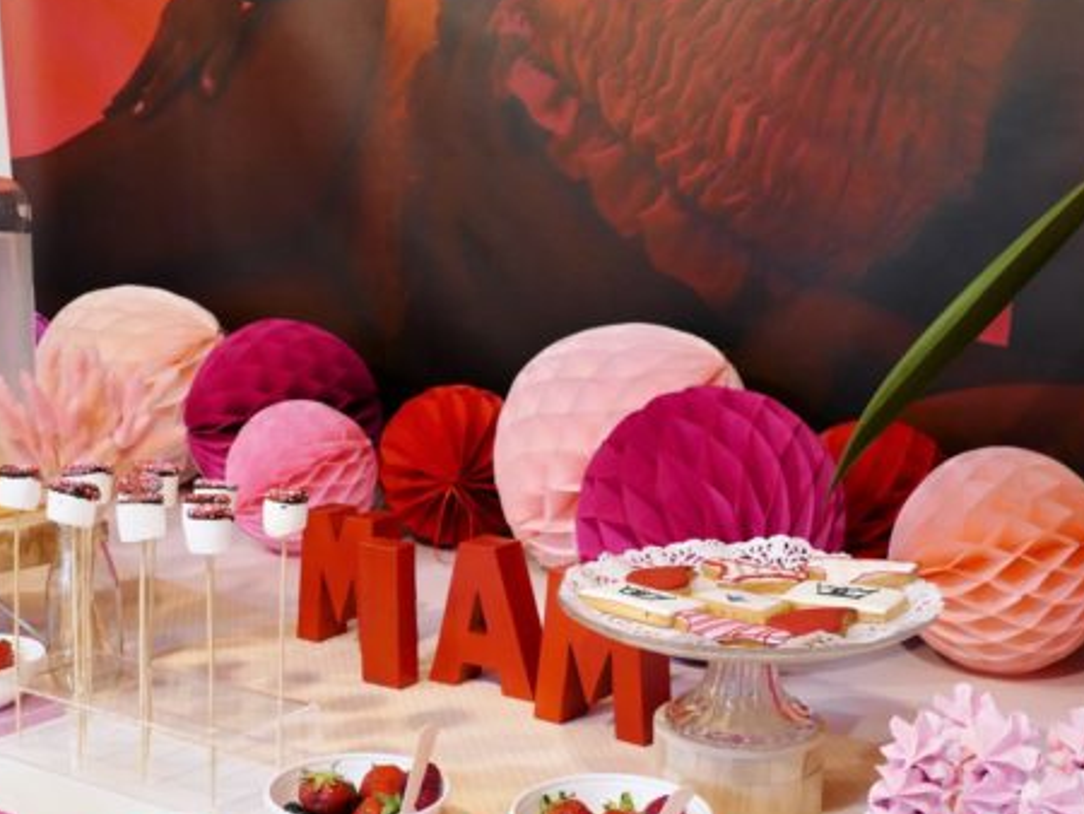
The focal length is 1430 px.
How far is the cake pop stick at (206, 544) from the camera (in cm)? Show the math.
Endpoints: (212, 488), (212, 807)
Real span ≈ 23.9 cm
Span in the image = 807 − 488 = 319 px
Depth = focal length × real span ÷ span in the image = 1430 × 23.9 ÷ 319 = 107.1 cm
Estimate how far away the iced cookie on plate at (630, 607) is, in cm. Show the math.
Endpoints: (579, 590), (684, 615)
Real span ≈ 7.6 cm
Span in the image = √((684 − 579)² + (615 − 590)²) = 108 px
Depth = focal length × real span ÷ span in the image = 1430 × 7.6 ÷ 108 = 100.6 cm
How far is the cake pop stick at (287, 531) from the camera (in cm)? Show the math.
Endpoints: (282, 489), (282, 766)
Real span ≈ 22.1 cm
Span in the image = 766 − 489 = 277 px
Depth = focal length × real span ÷ span in the image = 1430 × 22.1 ÷ 277 = 114.1 cm
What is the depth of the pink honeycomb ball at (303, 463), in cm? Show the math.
Endpoints: (224, 472), (378, 472)
Real span ≈ 17.8 cm
Span in the image = 378 − 224 = 154 px
Depth = focal length × real span ÷ span in the image = 1430 × 17.8 ÷ 154 = 165.3 cm
